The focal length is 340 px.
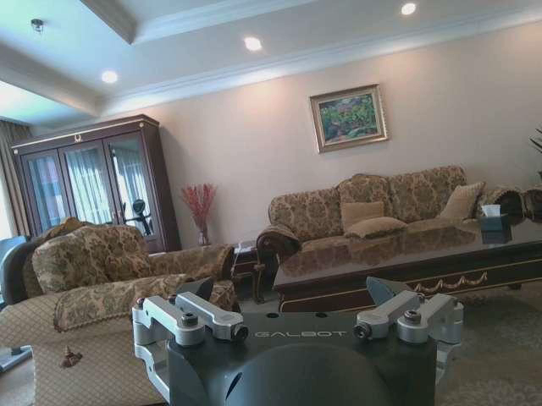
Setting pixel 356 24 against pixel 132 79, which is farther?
pixel 132 79

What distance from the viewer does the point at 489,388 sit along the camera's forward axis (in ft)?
4.546

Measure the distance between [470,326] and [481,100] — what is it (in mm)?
2794

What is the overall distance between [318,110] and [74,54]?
245.3 centimetres

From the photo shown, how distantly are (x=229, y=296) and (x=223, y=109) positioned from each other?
248.8 centimetres

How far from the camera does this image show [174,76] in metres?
3.802

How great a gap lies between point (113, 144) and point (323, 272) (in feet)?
9.419

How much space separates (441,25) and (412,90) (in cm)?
75.0

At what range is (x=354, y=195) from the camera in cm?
352.1

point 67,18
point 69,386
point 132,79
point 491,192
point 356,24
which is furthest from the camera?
point 132,79

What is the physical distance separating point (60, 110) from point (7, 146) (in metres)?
0.740

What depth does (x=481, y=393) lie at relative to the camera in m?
1.361

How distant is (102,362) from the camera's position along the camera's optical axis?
164.0cm

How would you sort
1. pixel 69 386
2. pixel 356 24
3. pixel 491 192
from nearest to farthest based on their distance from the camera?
pixel 69 386 → pixel 491 192 → pixel 356 24

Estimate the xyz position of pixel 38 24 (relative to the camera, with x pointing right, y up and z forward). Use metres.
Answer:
(-1.708, 1.337, 2.419)

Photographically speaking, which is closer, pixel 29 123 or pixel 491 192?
pixel 491 192

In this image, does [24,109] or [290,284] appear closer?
[290,284]

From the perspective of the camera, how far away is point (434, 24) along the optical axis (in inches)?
142.40

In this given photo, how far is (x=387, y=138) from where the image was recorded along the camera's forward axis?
3.744 meters

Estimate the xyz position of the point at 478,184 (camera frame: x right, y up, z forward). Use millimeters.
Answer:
(1827, 202, 2940)

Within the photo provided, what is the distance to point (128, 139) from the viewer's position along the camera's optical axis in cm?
356.6

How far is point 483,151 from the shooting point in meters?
3.662

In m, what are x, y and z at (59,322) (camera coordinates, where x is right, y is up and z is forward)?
(-0.965, -0.524, 1.502)
